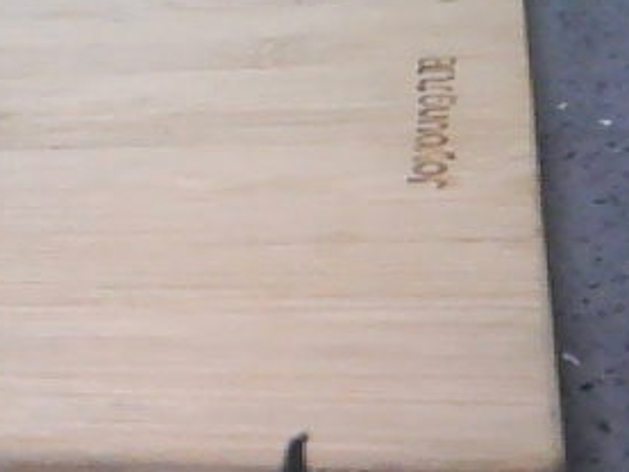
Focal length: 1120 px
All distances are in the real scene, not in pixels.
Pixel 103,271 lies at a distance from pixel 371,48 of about 4.7 inches.
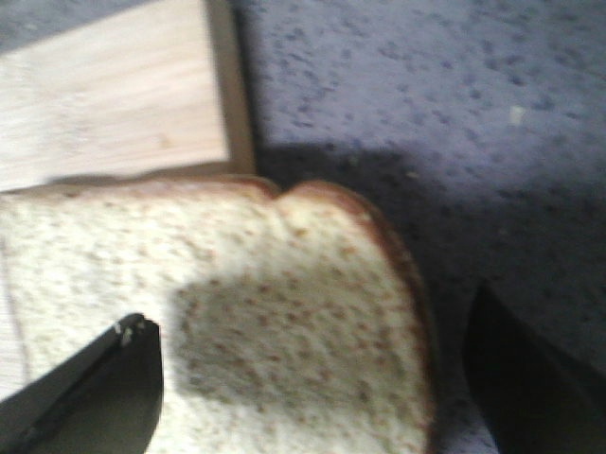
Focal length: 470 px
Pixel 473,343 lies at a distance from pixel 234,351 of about 2.4 inches.
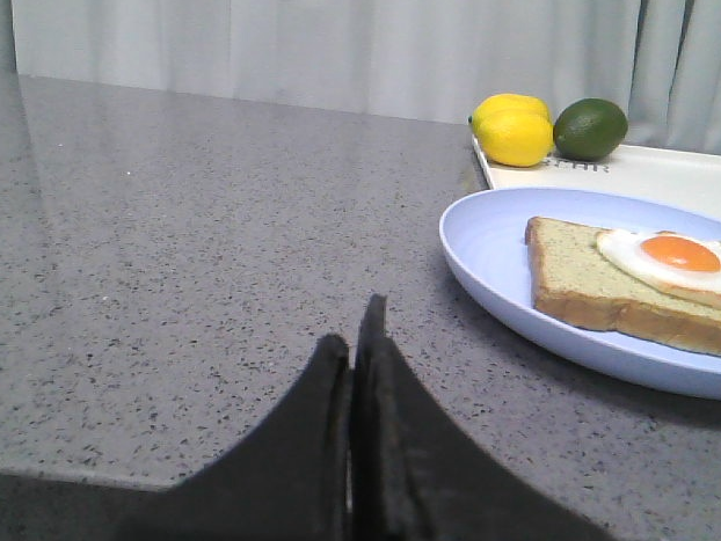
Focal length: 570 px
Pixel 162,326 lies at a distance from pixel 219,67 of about 21.9 inches.
